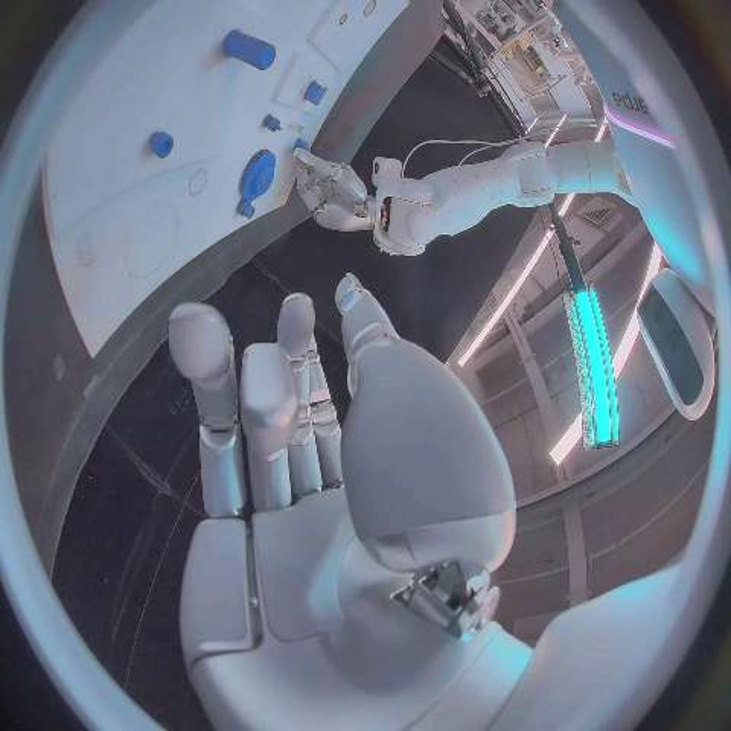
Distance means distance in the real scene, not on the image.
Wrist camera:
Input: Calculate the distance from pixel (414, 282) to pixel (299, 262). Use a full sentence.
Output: Measured point to point, pixel (414, 282) and pixel (299, 262) are 25.4 inches apart.
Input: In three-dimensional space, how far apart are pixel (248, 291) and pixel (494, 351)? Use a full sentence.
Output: Taking depth into account, pixel (248, 291) and pixel (494, 351) are 121.6 inches apart.
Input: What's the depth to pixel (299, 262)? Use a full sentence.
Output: The estimated depth of pixel (299, 262) from the camera is 38.2 inches.
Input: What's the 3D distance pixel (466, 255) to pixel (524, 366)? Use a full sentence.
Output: In the real scene, pixel (466, 255) and pixel (524, 366) are separated by 64.1 inches, point to point.
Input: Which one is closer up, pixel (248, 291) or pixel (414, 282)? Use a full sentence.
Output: For pixel (248, 291) versus pixel (414, 282), closer to the camera is pixel (248, 291).
